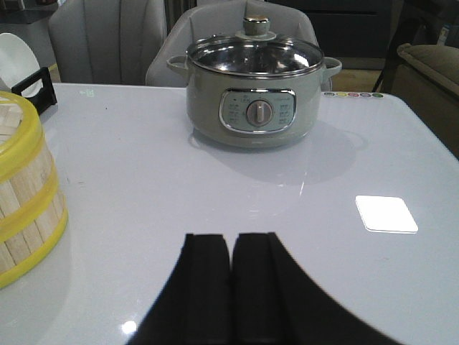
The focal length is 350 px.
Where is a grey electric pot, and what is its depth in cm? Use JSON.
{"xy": [254, 80], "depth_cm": 53.1}
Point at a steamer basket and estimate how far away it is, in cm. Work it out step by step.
Location: (34, 215)
Opposite edges: (33, 107), (33, 267)
Size in pixels = 267 − 107 = 160 px
Actual size ≈ 18.0 cm
Distance from the camera = focal length × actual size / size in pixels = 350 × 18.0 / 160 = 39.4 cm
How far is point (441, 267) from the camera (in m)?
0.413
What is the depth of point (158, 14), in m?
1.301
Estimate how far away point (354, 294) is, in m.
0.375
